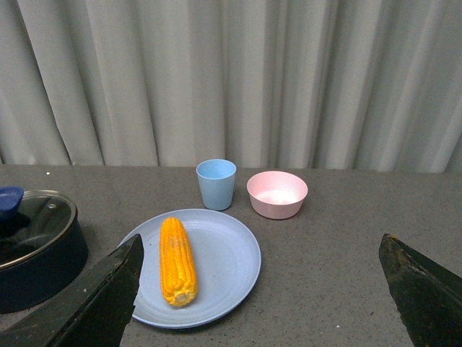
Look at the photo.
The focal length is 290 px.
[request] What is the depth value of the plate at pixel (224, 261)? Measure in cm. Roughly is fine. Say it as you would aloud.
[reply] Forty-five centimetres
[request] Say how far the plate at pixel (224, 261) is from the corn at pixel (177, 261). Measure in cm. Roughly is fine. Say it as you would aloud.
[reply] Nine centimetres
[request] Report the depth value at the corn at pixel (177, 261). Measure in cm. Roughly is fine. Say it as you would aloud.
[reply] Forty centimetres
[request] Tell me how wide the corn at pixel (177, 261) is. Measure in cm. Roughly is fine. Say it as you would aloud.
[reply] Five centimetres
